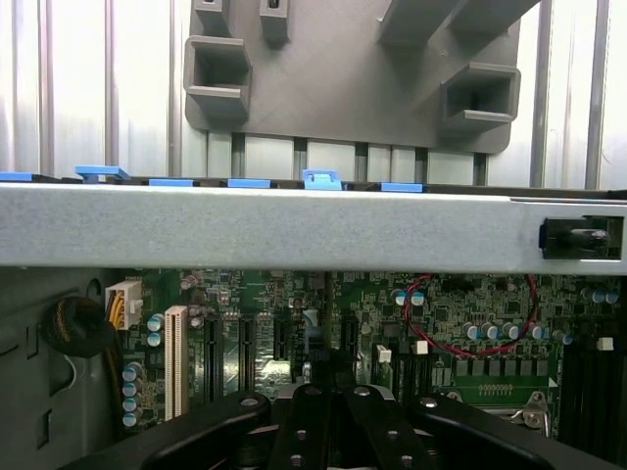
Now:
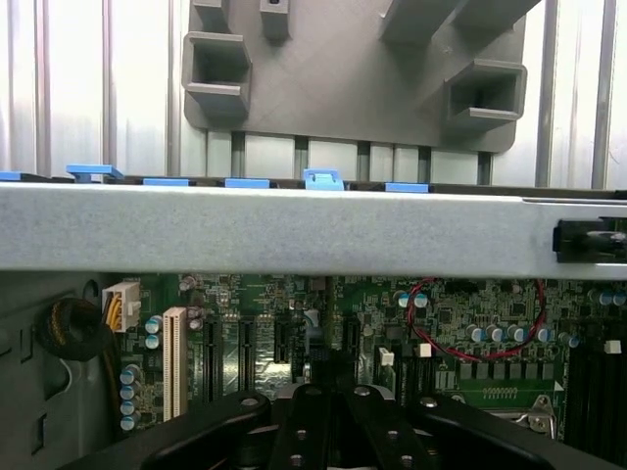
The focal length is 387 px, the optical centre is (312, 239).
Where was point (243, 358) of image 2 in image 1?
[243, 356]
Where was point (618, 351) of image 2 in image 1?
[610, 347]
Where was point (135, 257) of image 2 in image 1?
[144, 253]
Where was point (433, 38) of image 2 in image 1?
[429, 42]
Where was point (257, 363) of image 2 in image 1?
[256, 361]
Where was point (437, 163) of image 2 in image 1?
[433, 163]
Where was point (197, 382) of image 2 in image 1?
[198, 379]
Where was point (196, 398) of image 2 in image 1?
[197, 395]
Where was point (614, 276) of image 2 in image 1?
[597, 272]
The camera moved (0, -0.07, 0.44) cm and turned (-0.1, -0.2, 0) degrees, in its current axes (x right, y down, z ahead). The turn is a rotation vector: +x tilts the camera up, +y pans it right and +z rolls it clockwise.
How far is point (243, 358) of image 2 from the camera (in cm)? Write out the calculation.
Same point in image 1: (243, 356)
Lens distortion: small
Corrected for the turn = (243, 356) rotated by (0.1, 0.2, 0) degrees = (244, 355)
Shift in y = 355 − 358 = -3 px, too small to triangulate
Depth by eye ≈ 22.8 cm
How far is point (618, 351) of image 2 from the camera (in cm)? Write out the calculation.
Same point in image 1: (610, 347)
Lens distortion: small
Corrected for the turn = (610, 347) rotated by (0.1, 0.2, 0) degrees = (612, 347)
Shift in x = 612 − 618 = -6 px, too small to triangulate
Depth by eye ≈ 22.2 cm
